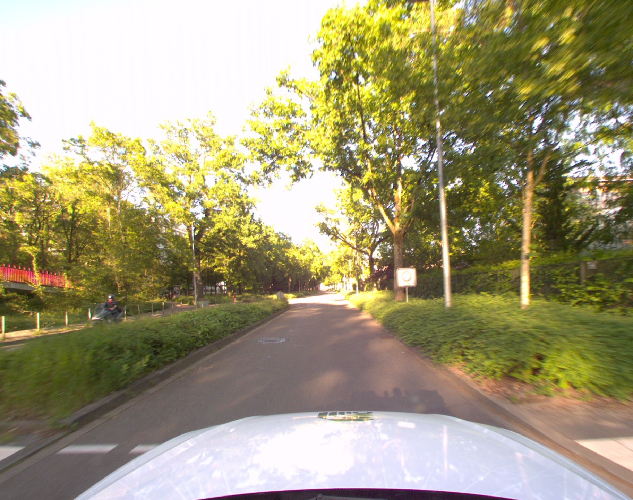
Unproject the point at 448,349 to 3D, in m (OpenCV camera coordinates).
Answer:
(2.51, 1.86, 6.04)

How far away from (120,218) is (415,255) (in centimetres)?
2839

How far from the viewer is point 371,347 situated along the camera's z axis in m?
8.26

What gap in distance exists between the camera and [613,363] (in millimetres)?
3877

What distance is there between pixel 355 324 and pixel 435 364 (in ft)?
25.5

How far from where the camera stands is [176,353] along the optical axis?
670 cm

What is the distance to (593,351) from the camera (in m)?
3.99

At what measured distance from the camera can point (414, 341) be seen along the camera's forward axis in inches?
298

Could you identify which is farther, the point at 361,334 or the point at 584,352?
the point at 361,334

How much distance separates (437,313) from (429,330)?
0.64m

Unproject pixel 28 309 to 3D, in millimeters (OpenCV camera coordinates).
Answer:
(-18906, 4009, 23412)

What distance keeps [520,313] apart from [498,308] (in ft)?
1.26

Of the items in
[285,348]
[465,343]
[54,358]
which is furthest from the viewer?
[285,348]

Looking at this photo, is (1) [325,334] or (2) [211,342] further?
(1) [325,334]

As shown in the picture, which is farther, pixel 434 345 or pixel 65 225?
pixel 65 225

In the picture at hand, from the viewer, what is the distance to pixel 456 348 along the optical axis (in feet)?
18.4

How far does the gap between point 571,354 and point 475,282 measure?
1348 centimetres

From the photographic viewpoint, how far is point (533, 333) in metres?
4.30

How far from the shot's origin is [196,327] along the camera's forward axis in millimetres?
8444

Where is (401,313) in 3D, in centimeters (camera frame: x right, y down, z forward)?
(258, 190, 987)

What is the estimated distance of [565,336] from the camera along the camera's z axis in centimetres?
419

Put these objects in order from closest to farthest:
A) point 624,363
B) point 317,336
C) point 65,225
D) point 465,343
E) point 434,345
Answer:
point 624,363
point 465,343
point 434,345
point 317,336
point 65,225

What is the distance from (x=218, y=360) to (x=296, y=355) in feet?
5.49
